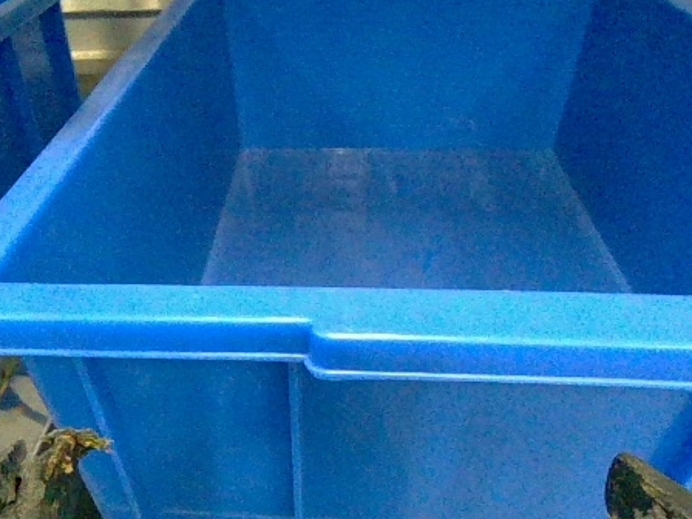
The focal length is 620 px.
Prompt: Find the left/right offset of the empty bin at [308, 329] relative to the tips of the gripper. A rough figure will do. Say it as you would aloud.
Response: Left four millimetres

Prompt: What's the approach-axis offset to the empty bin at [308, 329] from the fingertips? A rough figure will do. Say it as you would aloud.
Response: Sixty-seven millimetres

